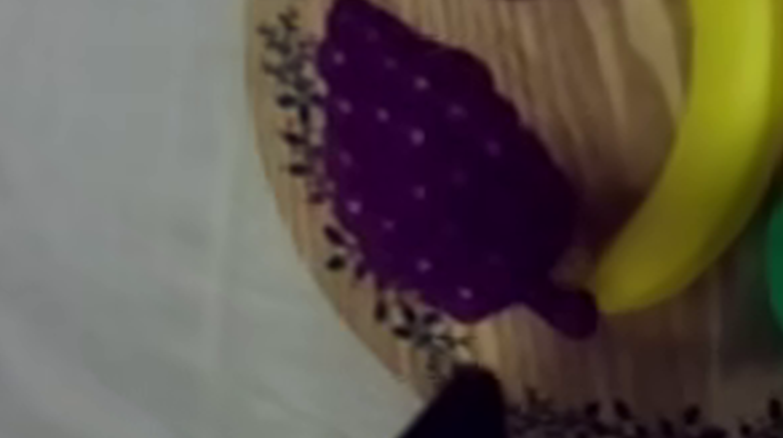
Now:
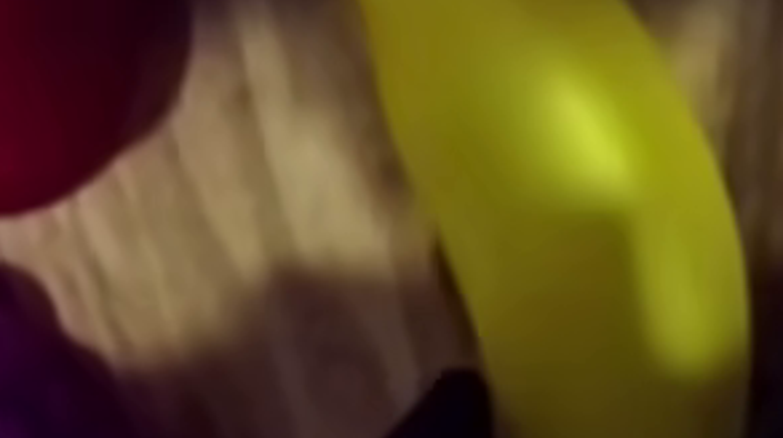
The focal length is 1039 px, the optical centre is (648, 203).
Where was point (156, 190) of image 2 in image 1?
[560, 7]
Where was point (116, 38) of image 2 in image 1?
out of view
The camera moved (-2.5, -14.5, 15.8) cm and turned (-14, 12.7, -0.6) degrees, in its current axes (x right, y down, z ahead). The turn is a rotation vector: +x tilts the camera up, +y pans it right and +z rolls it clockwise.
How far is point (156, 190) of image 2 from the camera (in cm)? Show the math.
In image 1: (560, 7)
Lens distortion: too large to triangulate
Estimated depth ≈ 14.9 cm
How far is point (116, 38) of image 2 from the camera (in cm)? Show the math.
In image 1: out of view, so can't triangulate
Estimated depth ≈ 11.0 cm
